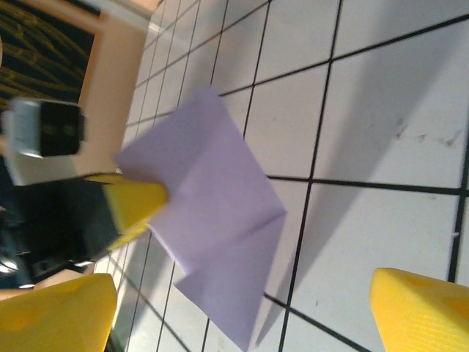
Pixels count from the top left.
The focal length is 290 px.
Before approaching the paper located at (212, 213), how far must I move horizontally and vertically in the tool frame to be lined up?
0.7 inches left / 1.4 inches down

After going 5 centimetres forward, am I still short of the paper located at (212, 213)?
Yes

